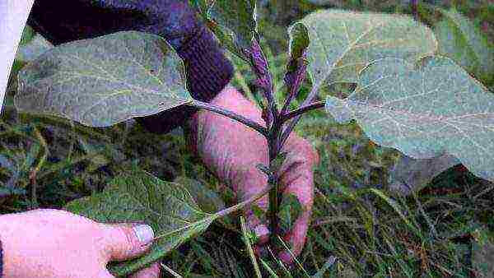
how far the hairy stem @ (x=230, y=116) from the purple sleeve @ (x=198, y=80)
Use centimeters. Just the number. 17.7
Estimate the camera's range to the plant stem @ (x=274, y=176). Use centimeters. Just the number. 90.3
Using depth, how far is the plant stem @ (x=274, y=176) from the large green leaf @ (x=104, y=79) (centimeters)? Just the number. 16.0
